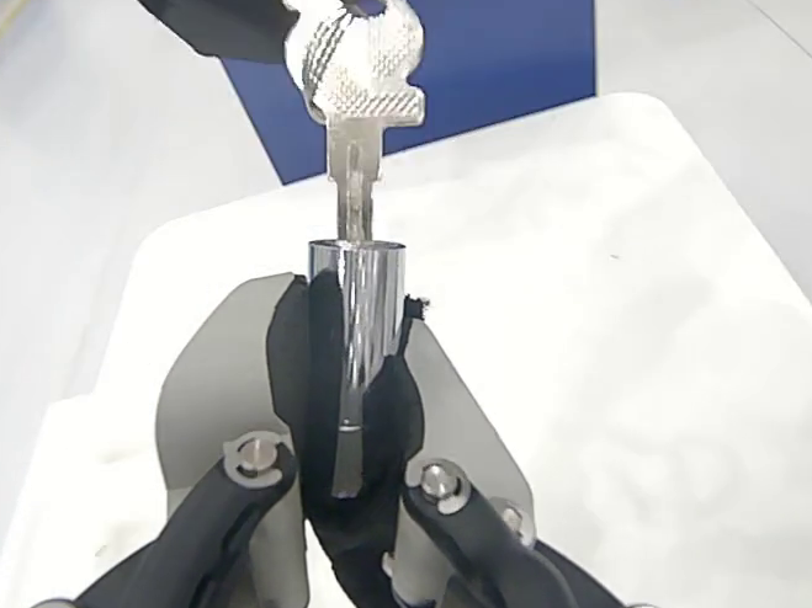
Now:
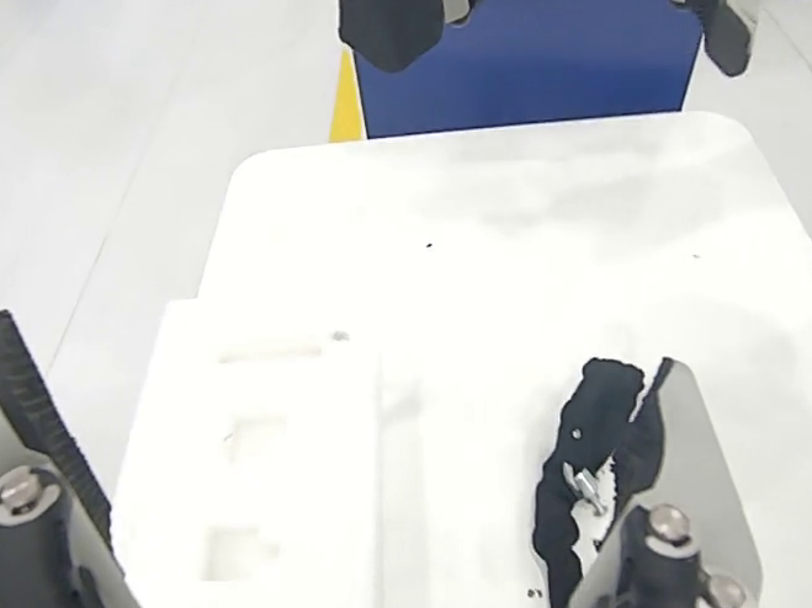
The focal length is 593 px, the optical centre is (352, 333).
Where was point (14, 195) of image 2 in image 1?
[2, 296]
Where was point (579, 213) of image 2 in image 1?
[487, 227]
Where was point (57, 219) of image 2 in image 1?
[43, 313]
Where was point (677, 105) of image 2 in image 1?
[590, 91]
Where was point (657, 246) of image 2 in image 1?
[572, 249]
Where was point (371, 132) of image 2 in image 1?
[284, 177]
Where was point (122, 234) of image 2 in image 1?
[104, 317]
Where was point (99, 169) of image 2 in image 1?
[79, 257]
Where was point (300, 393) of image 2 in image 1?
hidden
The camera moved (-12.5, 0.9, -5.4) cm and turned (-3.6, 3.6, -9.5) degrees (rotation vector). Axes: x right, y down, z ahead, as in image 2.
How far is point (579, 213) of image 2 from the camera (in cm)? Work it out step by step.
Same point in image 1: (487, 227)
Lens distortion: small
With the camera's turn undone = (487, 227) rotated by (3.6, -3.6, 9.5) degrees = (468, 211)
Disparity in x = 468 - 579 = -111 px
Pixels from centre = 468 - 352 = 116 px
Depth = (focal length · move right - pixels from centre · move ahead) / disparity = (593 · (-12.5) - 116 · (-5.4)) / (-111) = (-7412.5 - (-626.4)) / (-111) = -6786.1 / (-111) = 61.1 cm
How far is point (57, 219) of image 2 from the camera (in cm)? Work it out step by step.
Same point in image 1: (43, 313)
Lens distortion: small
With the camera's turn undone = (43, 313) rotated by (3.6, -3.6, 9.5) degrees = (3, 218)
Disparity in x = 3 - 57 = -54 px
Pixels from centre = 3 - 352 = -349 px
Depth = (focal length · move right - pixels from centre · move ahead) / disparity = (593 · (-12.5) - (-349) · (-5.4)) / (-54) = (-7412.5 - 1884.6) / (-54) = -9297.1 / (-54) = 172.2 cm
